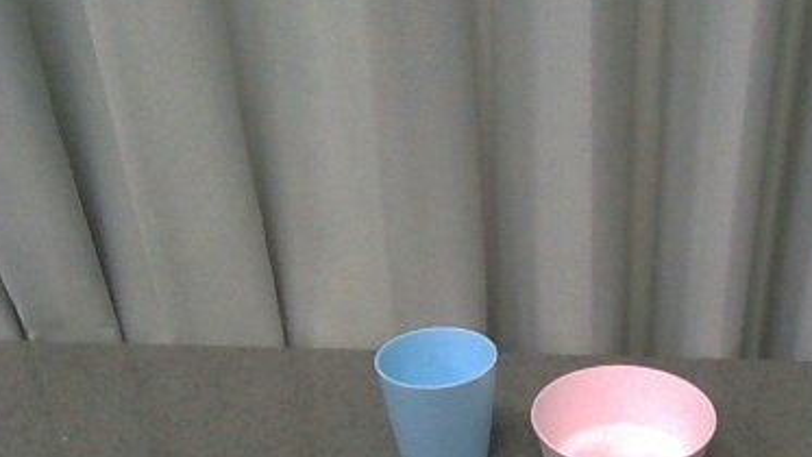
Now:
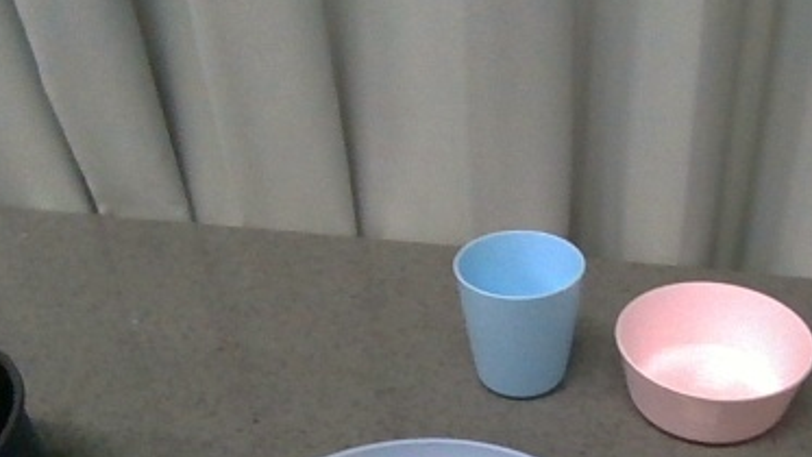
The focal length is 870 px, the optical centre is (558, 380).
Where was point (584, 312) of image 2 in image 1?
[503, 400]
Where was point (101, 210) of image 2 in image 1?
[31, 336]
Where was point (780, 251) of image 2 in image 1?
[685, 336]
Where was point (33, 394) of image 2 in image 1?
out of view
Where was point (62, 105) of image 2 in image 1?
out of view
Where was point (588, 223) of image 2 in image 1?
[505, 321]
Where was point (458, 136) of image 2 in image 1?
[376, 247]
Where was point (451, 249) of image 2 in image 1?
[375, 350]
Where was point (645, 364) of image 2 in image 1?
[561, 444]
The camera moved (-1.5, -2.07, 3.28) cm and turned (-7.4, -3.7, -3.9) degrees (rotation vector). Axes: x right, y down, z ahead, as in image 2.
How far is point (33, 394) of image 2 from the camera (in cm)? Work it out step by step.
Same point in image 1: out of view, so can't triangulate
Depth: about 54.2 cm
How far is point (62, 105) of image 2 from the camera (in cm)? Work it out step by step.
Same point in image 1: out of view, so can't triangulate
Depth: about 64.5 cm
